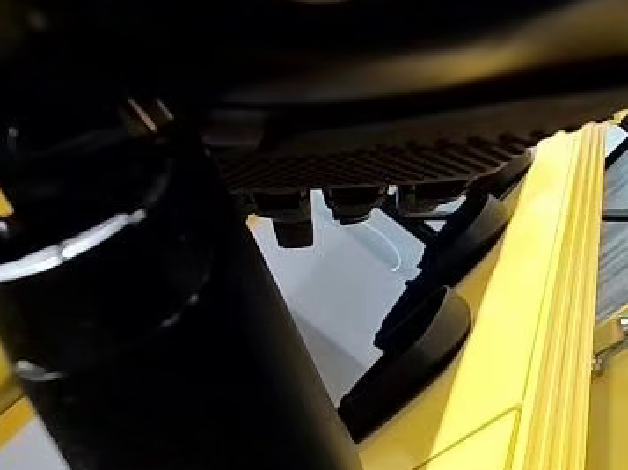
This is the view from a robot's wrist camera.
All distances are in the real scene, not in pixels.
Give an estimate of the distance between point (150, 192) and point (452, 305).
Approximately 55.4cm.
Give an estimate of the distance between point (336, 440) and point (544, 264).
Approximately 51.9cm.
Give an estimate of the distance between point (282, 368) and point (69, 462).
Approximately 2.6cm.
How far away does point (69, 462) sit from the point where this was shot?
Approximately 5.6cm.
What depth would a depth sensor at the camera report for point (544, 264)?
Approximately 53.3cm.
For point (150, 192) and point (452, 305), which is farther from the camera?
Point (452, 305).
